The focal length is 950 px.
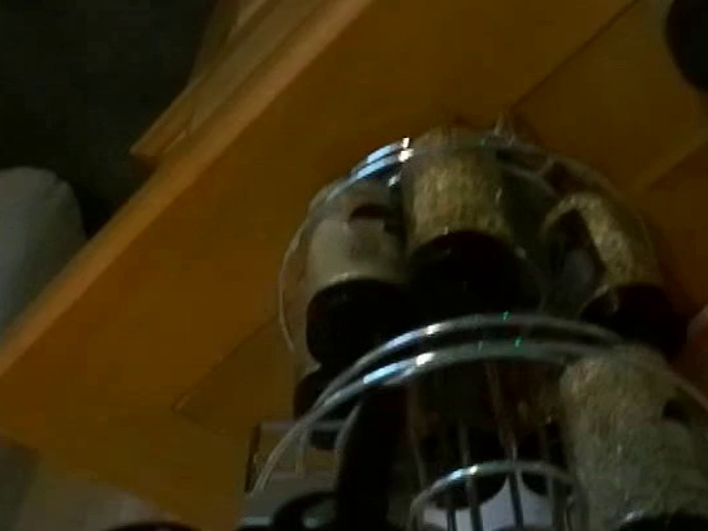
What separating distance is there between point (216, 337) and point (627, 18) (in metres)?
0.270

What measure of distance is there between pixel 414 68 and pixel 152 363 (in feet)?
0.744

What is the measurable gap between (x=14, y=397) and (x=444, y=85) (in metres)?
0.304

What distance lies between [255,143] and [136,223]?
0.081 metres

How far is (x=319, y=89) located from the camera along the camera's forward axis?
1.434 ft

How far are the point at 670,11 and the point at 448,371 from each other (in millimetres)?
147

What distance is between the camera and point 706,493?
276 mm

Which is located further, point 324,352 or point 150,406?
point 150,406

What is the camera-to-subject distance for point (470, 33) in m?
0.418

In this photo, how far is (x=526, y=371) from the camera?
1.108ft

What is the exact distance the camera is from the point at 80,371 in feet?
1.789

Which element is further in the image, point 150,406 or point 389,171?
point 150,406

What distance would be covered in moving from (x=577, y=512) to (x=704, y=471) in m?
0.043

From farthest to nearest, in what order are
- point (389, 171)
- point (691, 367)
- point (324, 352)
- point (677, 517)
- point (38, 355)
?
point (38, 355) > point (691, 367) > point (389, 171) > point (324, 352) > point (677, 517)

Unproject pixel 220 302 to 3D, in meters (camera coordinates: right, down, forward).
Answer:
(-0.068, 0.020, 0.513)

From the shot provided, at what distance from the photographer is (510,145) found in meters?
0.429

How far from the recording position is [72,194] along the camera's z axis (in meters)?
1.480

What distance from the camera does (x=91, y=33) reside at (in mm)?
1346

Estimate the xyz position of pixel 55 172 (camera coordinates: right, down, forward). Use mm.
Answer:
(-430, -135, 1477)

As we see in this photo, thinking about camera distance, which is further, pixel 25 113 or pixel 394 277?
pixel 25 113

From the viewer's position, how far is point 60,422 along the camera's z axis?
22.45 inches

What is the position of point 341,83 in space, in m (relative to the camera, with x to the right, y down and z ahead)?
(-0.004, -0.081, 0.435)

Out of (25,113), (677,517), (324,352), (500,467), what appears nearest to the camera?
(677,517)
